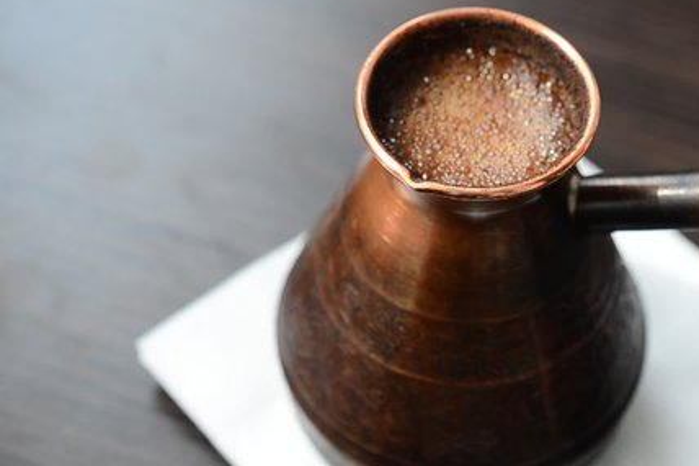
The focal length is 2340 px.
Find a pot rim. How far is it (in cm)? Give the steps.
Position in the image: (476, 17)
Edge pixels: (356, 92), (598, 113)
Apparent size = √((598 − 356)² + (113 − 92)²) = 243 px
Actual size ≈ 6.4 cm
Depth = focal length × actual size / apparent size = 2340 × 6.4 / 243 = 61.6 cm
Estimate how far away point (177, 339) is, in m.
0.725
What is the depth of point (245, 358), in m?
0.724
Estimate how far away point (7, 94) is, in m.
0.796
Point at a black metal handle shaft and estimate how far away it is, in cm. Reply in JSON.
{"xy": [642, 201], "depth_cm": 61.8}
